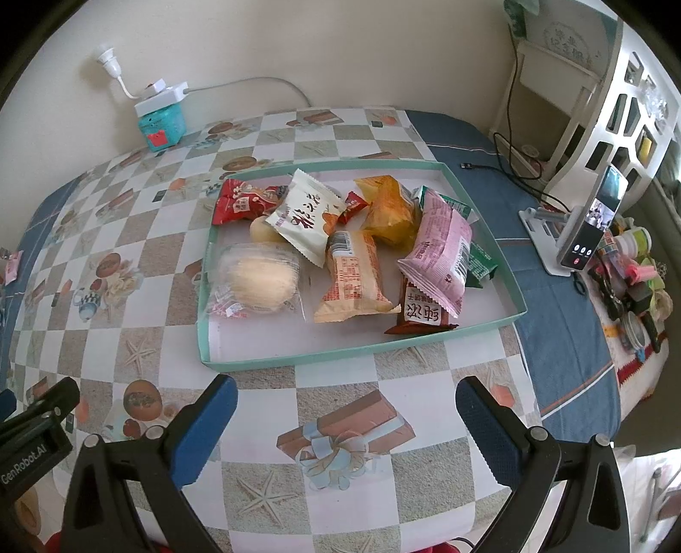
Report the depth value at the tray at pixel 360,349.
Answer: 18.9 centimeters
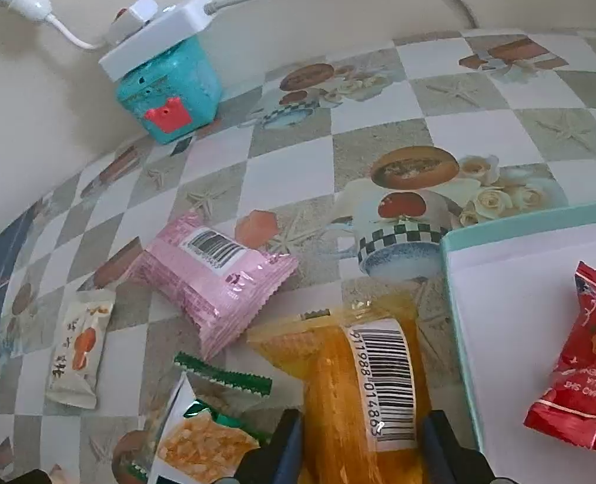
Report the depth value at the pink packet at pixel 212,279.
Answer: 17.1 centimeters
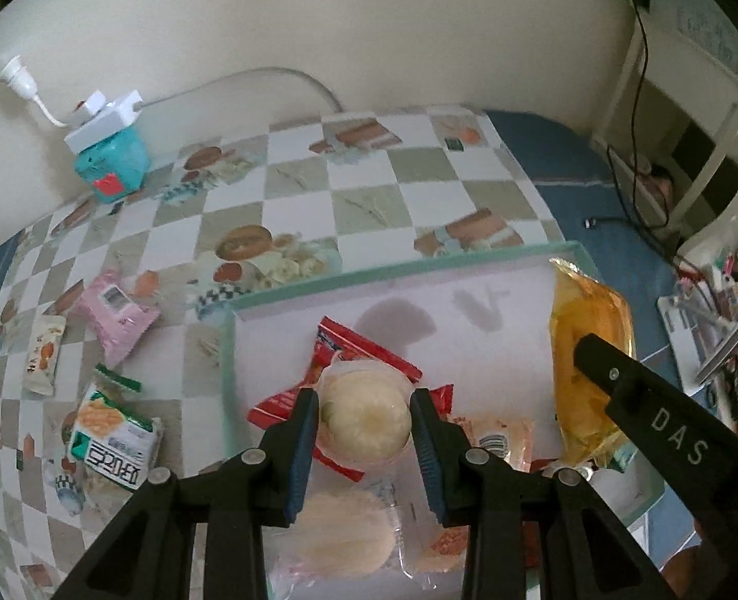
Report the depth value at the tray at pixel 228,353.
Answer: 19.0 centimeters
